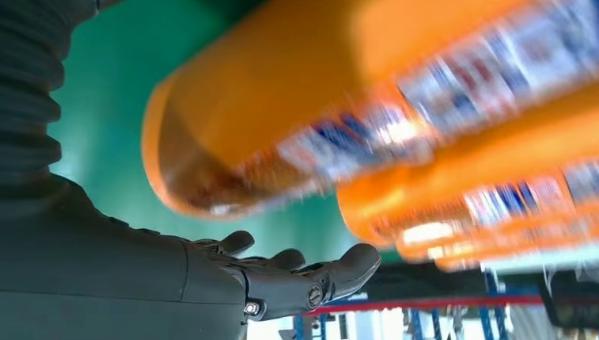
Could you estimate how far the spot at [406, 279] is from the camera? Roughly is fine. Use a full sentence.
The estimated depth of the spot at [406, 279] from the camera is 749 mm.
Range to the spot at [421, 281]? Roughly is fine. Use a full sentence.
From where the picture was taken, the spot at [421, 281] is about 736 mm away.
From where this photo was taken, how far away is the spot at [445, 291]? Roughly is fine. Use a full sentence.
From the viewpoint of this photo, the spot at [445, 291] is 721 mm away.
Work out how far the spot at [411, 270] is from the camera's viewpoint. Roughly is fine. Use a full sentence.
Looking through the camera, the spot at [411, 270] is about 750 mm away.
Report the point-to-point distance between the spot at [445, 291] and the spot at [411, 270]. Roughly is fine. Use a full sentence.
Measured point to point, the spot at [445, 291] and the spot at [411, 270] are 77 mm apart.
